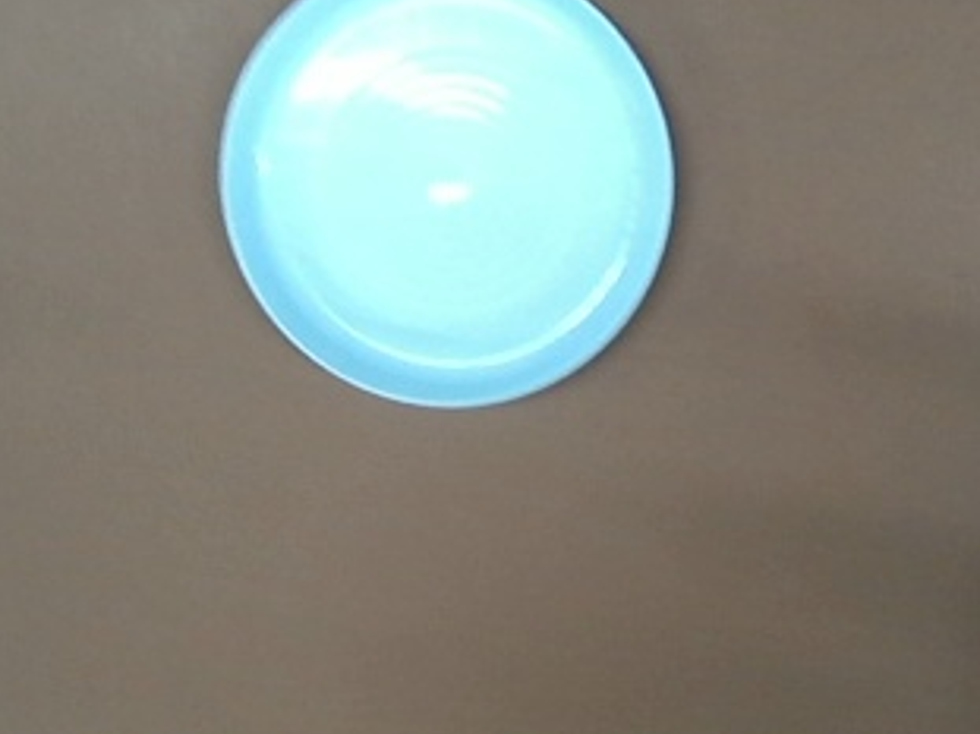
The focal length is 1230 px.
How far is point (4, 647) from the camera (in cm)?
56.0
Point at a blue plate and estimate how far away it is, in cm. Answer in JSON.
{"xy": [442, 133], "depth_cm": 50.7}
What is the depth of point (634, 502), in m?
0.538
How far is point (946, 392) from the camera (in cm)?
52.5
